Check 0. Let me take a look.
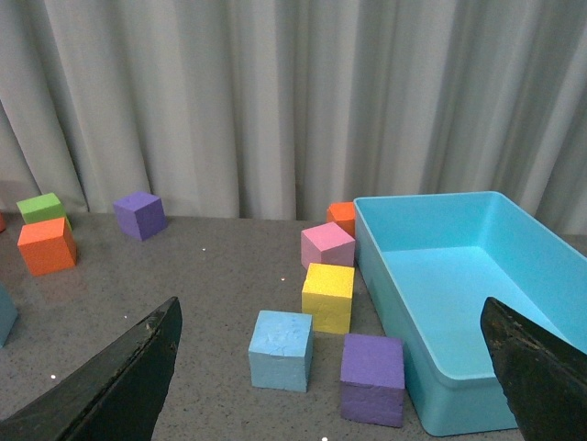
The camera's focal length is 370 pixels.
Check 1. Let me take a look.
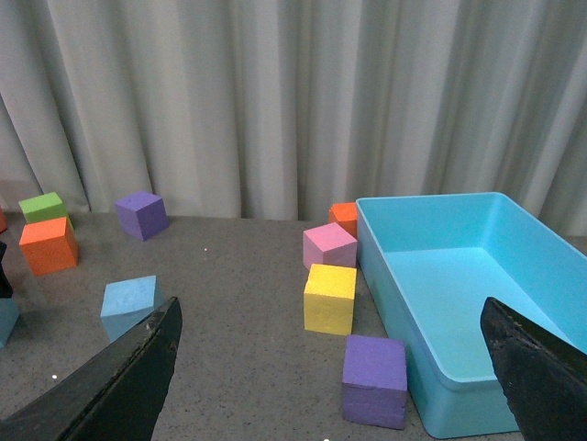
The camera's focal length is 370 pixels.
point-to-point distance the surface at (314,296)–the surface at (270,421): 14 cm
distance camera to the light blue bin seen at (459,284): 53 cm
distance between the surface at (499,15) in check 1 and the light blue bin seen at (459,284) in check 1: 41 cm
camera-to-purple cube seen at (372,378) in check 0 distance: 33 cm
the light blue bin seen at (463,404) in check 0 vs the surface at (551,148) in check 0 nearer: The light blue bin seen at (463,404) in check 0
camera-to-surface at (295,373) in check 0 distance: 37 cm
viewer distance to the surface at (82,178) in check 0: 71 cm
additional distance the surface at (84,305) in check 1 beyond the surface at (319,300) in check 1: 7 cm
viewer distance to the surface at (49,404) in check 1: 6 cm
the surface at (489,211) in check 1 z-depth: 58 cm
